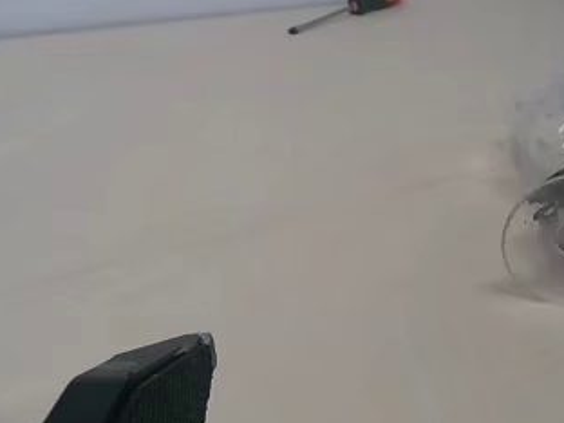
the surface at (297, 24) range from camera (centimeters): 70
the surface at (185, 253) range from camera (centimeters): 37
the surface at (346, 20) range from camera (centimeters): 71
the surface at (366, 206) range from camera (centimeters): 41
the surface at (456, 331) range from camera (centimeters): 31
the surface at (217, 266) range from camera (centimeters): 36
